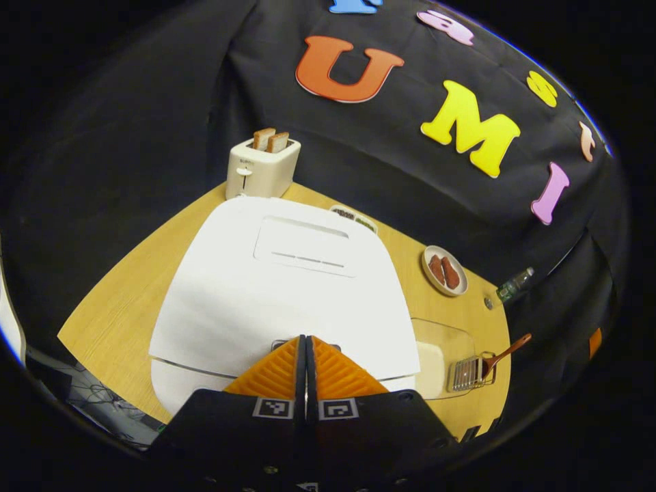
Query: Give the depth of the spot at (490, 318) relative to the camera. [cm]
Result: Looks like 54.6 cm.
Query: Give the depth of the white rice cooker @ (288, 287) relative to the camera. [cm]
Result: Looks like 20.6 cm.
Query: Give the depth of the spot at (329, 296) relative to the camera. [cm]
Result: Looks like 21.4 cm.
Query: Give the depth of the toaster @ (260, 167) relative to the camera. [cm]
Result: Looks like 40.1 cm.
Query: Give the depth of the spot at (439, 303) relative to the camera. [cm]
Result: Looks like 50.4 cm.
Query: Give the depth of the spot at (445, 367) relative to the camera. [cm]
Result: Looks like 35.1 cm.
